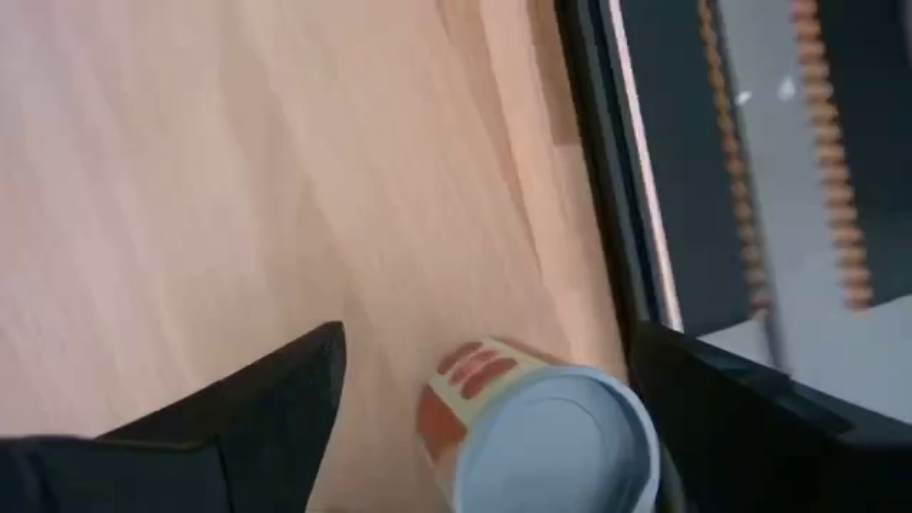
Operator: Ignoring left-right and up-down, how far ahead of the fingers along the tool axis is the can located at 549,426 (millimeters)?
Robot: 24
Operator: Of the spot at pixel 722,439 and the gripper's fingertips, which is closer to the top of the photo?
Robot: The gripper's fingertips.
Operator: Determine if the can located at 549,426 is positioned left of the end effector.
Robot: No.
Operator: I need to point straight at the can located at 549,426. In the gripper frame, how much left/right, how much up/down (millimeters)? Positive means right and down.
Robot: (21, 47)
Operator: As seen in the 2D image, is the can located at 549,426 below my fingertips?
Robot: Yes.
